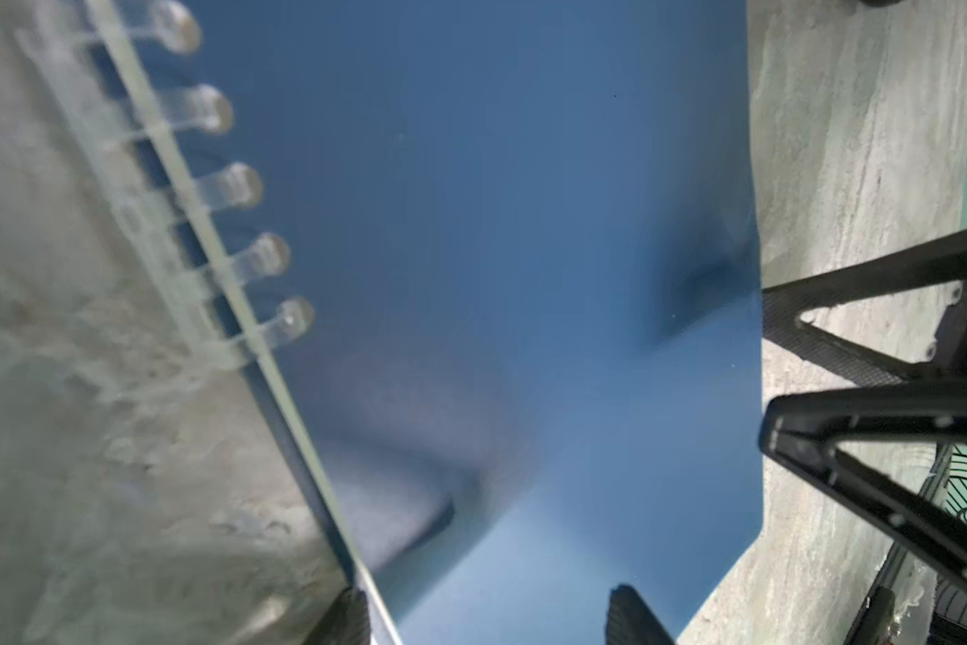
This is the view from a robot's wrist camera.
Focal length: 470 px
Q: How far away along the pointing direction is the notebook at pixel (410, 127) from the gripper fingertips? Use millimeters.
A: 30 millimeters more.
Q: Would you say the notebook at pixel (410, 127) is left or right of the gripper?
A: From what I can see, left.
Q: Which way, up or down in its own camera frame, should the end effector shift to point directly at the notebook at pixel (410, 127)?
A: Needs to go up.
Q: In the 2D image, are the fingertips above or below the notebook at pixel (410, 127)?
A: In the 2D image, the fingertips are below the notebook at pixel (410, 127).
